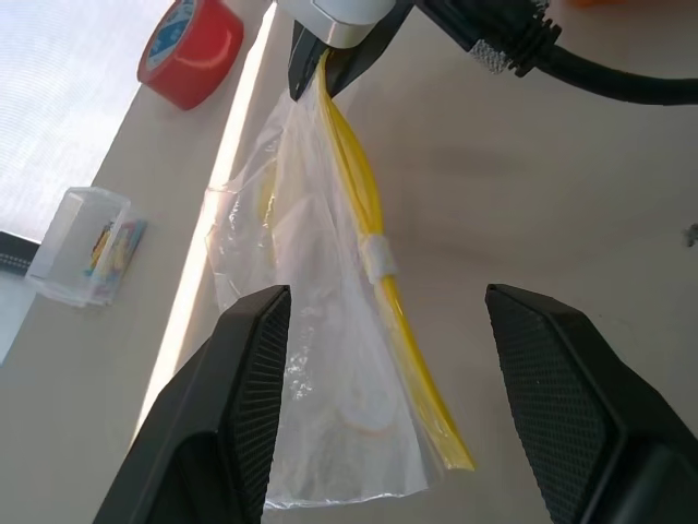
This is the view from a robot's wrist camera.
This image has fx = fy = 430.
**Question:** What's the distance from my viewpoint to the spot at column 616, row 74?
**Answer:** 11.4 cm

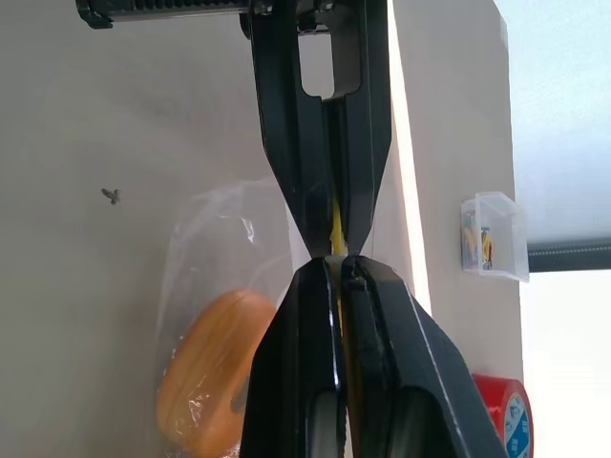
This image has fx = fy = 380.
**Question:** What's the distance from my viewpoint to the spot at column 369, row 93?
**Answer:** 10.0 cm

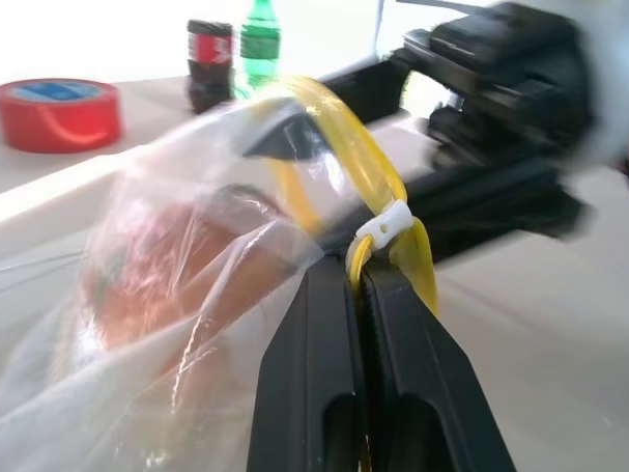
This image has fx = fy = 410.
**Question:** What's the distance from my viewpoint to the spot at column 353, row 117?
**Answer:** 11.7 cm

